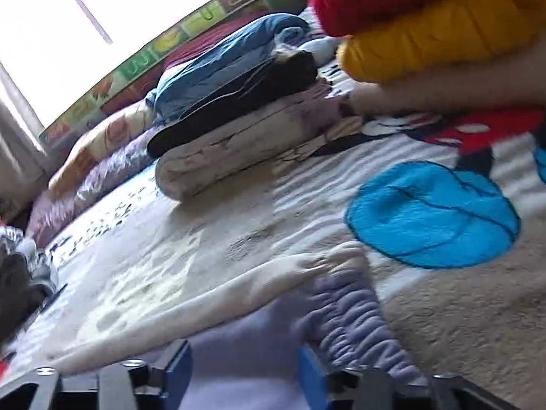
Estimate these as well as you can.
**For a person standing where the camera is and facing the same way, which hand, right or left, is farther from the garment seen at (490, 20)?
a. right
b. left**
b

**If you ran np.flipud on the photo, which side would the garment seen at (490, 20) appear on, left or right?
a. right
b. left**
a

